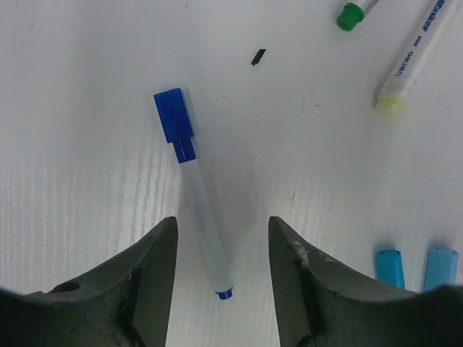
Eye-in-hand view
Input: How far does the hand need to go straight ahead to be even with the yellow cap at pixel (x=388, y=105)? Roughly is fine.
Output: ~4 cm.
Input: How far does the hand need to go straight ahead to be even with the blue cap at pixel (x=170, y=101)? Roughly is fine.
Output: ~4 cm.
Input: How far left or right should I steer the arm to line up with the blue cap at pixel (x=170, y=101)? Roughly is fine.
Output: Left: 2 cm.
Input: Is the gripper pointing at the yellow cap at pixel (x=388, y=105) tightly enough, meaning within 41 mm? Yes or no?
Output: No.
